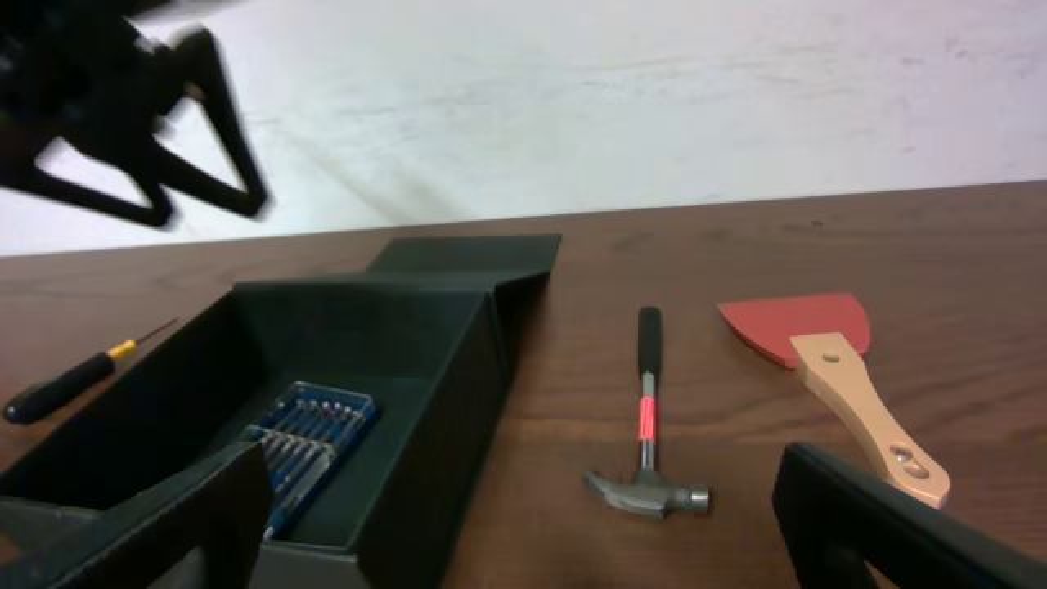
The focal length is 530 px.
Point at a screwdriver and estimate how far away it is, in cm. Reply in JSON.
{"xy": [41, 400], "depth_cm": 40.9}
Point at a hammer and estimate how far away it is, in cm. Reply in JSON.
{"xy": [651, 498], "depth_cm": 26.8}
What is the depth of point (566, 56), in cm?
52.4
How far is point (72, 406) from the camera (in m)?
0.42
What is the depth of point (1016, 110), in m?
0.50
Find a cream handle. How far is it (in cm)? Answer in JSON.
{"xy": [835, 375], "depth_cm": 31.5}
